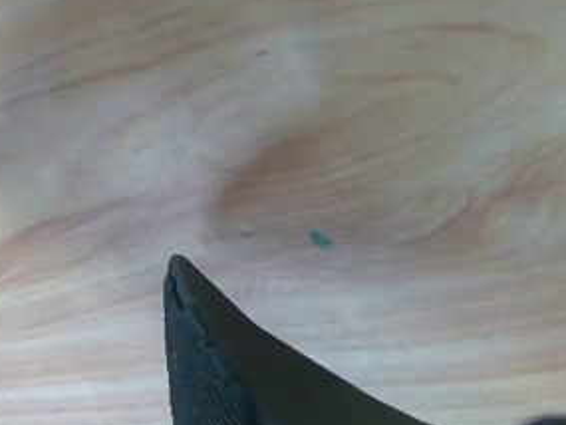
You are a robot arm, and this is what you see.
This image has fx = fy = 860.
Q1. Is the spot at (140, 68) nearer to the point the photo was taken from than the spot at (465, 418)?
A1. yep

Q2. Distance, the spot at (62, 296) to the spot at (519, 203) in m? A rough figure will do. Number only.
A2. 0.10

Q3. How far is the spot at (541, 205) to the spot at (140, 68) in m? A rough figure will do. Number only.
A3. 0.06

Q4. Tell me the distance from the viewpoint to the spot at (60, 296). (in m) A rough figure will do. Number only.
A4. 0.18

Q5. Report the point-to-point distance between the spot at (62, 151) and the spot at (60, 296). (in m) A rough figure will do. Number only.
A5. 0.04

